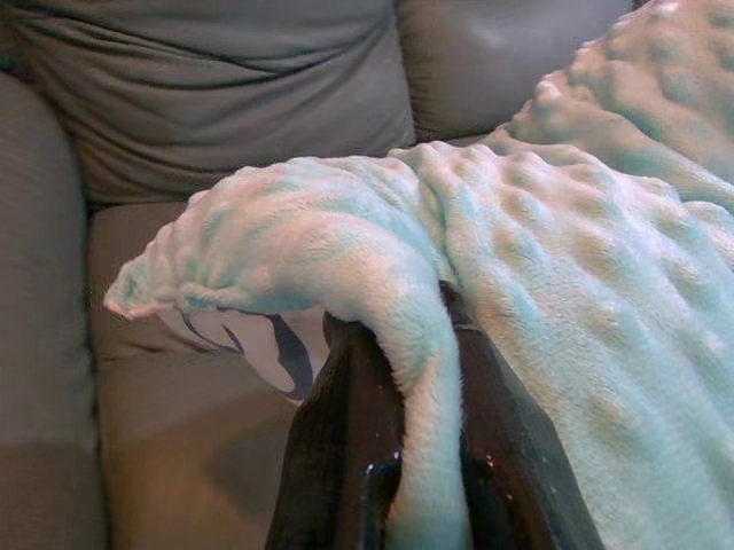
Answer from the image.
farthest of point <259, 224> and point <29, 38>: point <29, 38>
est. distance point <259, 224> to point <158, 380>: 426 millimeters
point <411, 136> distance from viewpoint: 835 millimeters
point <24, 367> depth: 391 millimeters
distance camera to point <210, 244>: 129 millimeters
